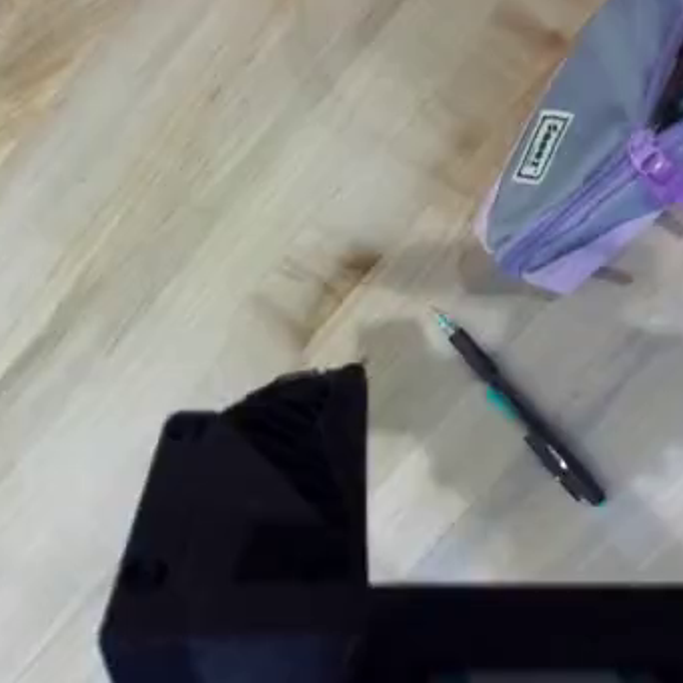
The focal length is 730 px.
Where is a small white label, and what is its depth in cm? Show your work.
Pixel: (555, 121)
Edges: (526, 183), (558, 110)
Size in the image = √((558 − 526)² + (183 − 110)²) = 80 px
Physical size ≈ 4.1 cm
Depth = focal length × physical size ÷ size in the image = 730 × 4.1 ÷ 80 = 37.4 cm
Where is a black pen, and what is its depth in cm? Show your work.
Pixel: (555, 453)
Edges: (436, 318), (597, 504)
Size in the image = √((597 − 436)² + (504 − 318)²) = 246 px
Physical size ≈ 14.0 cm
Depth = focal length × physical size ÷ size in the image = 730 × 14.0 ÷ 246 = 41.5 cm
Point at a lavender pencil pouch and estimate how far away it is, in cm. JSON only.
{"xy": [603, 165], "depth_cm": 33.2}
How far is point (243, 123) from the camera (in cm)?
45.0
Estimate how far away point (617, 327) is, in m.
0.421
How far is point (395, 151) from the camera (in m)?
0.437
